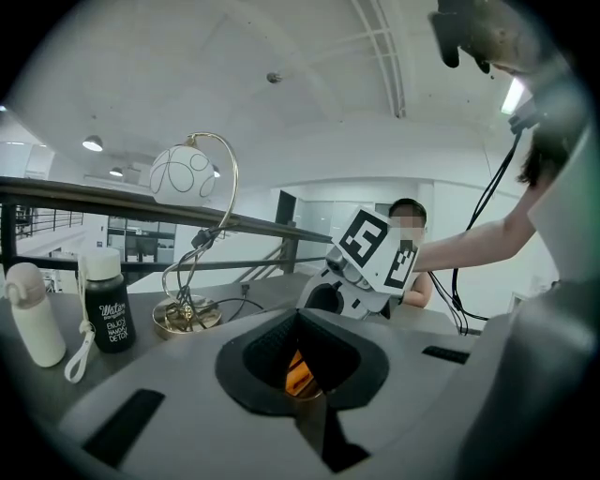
Input: Is the spot at pixel column 414, row 246 nearer than 6 centimeters to the camera or not? True or false?
Output: False.
Input: Is the spot at pixel column 277, row 300 nearer than 25 centimeters to the camera or not? True or false?
Output: False.
Input: Is the spot at pixel column 366, row 129 nearer than 130 centimeters to the camera or not? True or false?
Output: False.
Input: Is the spot at pixel column 407, row 200 nearer than 87 centimeters to the camera or not? True or false?
Output: True.
